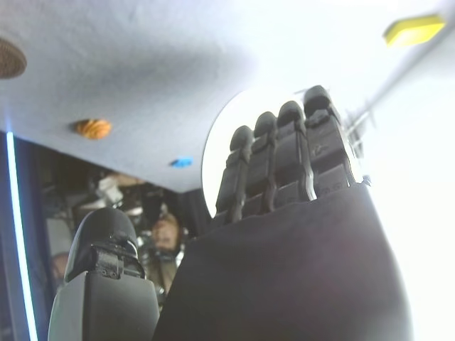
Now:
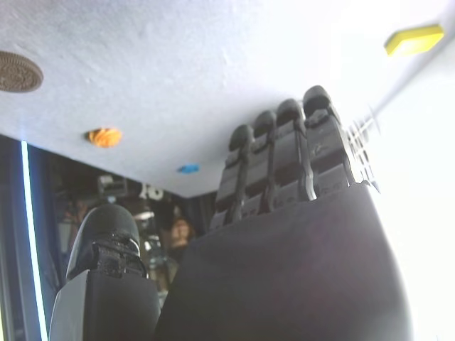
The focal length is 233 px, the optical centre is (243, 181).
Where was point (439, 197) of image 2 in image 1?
[432, 191]
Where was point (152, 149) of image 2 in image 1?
[144, 142]
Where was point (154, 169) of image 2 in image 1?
[146, 163]
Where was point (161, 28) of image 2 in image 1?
[153, 10]
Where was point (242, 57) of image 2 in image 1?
[237, 45]
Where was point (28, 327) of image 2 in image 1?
[17, 326]
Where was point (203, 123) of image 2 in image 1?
[197, 115]
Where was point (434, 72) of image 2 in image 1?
[430, 66]
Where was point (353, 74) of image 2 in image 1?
[350, 65]
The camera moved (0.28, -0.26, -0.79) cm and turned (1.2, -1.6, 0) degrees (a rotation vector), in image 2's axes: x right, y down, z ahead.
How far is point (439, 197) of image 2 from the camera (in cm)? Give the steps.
Same point in image 1: (432, 191)
Lens distortion: small
With the camera's turn undone = (432, 191) rotated by (-1.2, 1.6, 0) degrees = (443, 196)
Parallax in x = 443 - 439 = 4 px, too small to triangulate
Estimated depth ≈ 48.7 cm
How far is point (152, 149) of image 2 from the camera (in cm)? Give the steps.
Same point in image 1: (144, 142)
Lens distortion: small
With the camera's turn undone = (144, 142) rotated by (-1.2, 1.6, 0) degrees = (152, 147)
Parallax in y = 147 - 149 = -2 px, too small to triangulate
Estimated depth ≈ 44.9 cm
